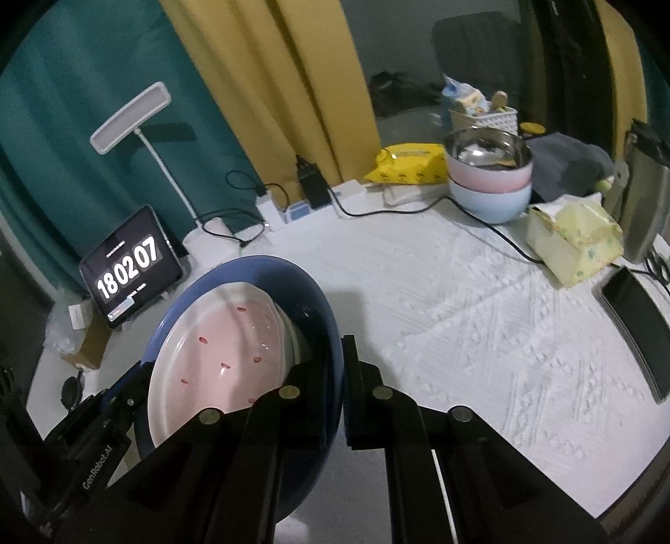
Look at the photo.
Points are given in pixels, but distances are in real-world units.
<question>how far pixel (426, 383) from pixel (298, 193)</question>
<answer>0.394 metres</answer>
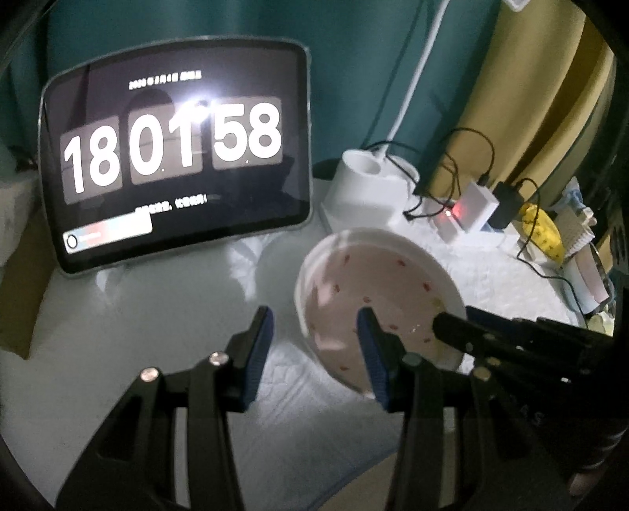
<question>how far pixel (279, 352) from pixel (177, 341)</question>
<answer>0.073 metres</answer>
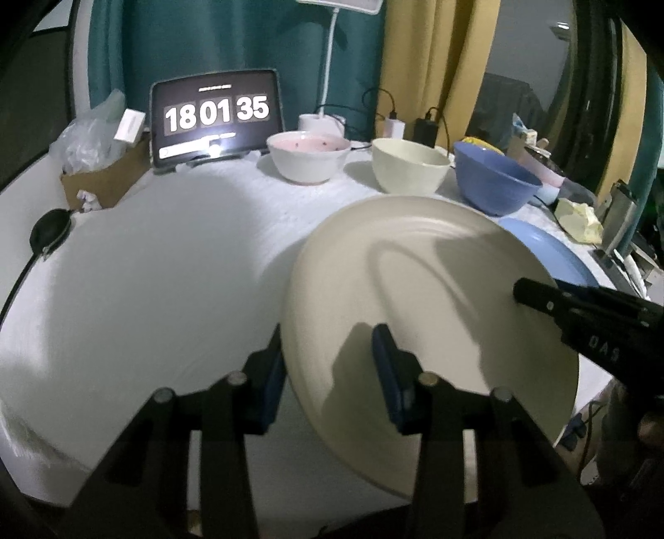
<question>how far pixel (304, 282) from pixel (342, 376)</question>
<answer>0.047 metres</answer>
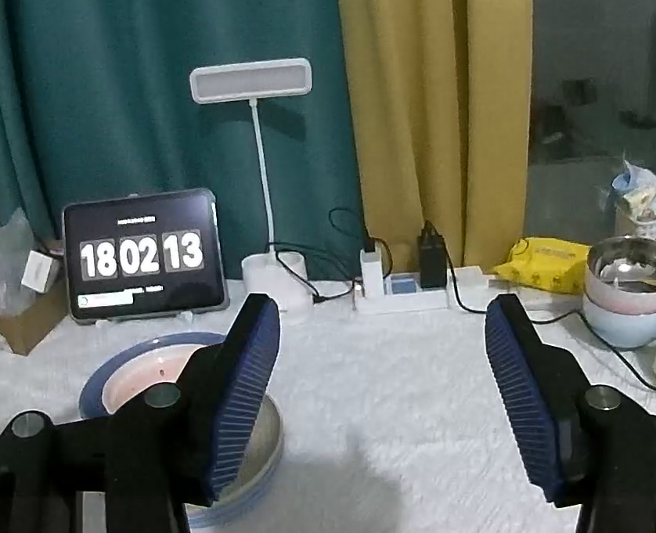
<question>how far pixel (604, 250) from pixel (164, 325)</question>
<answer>0.593 metres</answer>
